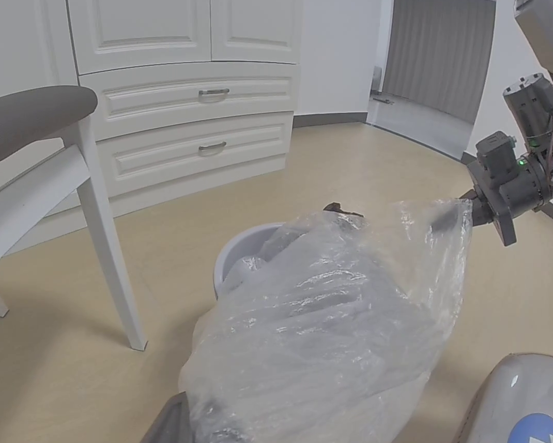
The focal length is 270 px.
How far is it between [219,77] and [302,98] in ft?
4.086

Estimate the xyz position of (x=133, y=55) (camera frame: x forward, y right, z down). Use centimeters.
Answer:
(58.5, -33.9, -45.4)

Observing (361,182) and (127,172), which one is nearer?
(127,172)

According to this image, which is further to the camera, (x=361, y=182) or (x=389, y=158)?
(x=389, y=158)

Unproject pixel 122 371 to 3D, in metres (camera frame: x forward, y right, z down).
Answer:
(0.365, -0.256, 0.262)

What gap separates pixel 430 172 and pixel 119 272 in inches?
70.83

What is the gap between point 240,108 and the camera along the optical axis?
0.904 metres

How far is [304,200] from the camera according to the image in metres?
1.020

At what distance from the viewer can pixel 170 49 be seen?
2.137ft

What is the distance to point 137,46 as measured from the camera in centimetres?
58.3

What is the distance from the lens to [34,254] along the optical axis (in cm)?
55.4

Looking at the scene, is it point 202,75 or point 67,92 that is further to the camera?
point 202,75

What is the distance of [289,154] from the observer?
1.449 metres

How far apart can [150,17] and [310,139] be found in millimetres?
1291

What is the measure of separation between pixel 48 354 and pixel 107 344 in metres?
0.125

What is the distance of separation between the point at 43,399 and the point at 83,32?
80.8 centimetres

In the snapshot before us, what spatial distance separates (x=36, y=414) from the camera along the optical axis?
0.245 m

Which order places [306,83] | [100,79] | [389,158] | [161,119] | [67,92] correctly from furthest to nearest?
[306,83], [389,158], [161,119], [100,79], [67,92]

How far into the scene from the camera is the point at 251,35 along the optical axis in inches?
32.10

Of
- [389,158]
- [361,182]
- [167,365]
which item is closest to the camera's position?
[167,365]

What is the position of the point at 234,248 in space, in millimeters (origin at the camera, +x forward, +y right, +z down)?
(338, -52, 34)

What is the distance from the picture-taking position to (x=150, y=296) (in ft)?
1.719

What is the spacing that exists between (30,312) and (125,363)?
284 mm
